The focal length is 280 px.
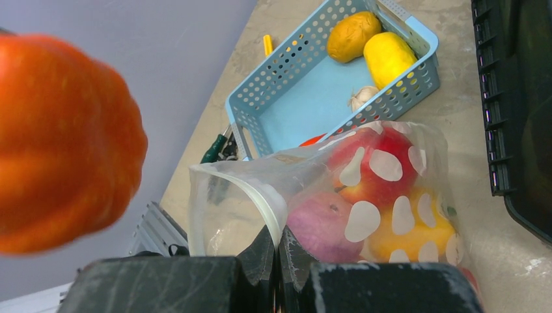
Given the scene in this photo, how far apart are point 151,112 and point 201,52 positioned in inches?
7.56

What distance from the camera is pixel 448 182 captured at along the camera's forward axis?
333 mm

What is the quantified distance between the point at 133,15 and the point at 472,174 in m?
0.664

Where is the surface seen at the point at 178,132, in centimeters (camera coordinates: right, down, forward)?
(-26.3, -7.1, 72.0)

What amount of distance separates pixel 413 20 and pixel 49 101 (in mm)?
371

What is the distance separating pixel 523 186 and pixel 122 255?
0.810 m

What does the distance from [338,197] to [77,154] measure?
0.129 metres

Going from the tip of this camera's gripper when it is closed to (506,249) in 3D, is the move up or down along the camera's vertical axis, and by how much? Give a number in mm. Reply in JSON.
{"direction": "down", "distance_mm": 55}

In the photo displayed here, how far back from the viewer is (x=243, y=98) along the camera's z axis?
1.705 feet

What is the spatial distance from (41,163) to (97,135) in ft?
0.070

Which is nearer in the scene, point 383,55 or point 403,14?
point 403,14

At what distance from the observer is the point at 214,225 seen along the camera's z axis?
18.1 centimetres

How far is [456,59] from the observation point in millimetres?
374

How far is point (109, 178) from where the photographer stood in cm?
10.8

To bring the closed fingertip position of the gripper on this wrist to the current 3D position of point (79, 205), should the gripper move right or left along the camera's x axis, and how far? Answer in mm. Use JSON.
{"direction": "left", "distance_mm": 68}

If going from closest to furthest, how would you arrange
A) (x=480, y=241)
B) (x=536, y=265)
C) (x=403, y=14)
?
(x=536, y=265) → (x=480, y=241) → (x=403, y=14)

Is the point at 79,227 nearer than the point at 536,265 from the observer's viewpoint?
Yes

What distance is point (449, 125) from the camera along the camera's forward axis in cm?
35.4

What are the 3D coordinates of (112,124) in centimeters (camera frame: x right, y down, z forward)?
(-6.7, -1.4, 11.2)

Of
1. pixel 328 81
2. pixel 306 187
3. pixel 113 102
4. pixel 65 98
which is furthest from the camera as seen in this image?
pixel 328 81

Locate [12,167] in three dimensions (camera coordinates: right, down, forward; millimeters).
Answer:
(-78, 2, 81)

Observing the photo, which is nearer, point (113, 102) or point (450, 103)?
point (113, 102)

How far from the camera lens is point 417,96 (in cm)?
36.9

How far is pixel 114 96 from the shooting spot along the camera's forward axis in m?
0.112

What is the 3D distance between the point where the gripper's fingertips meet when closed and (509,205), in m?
0.183

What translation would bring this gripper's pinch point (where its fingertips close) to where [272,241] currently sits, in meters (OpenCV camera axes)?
(-0.001, -0.004, -0.034)

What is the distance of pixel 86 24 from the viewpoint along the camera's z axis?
532 millimetres
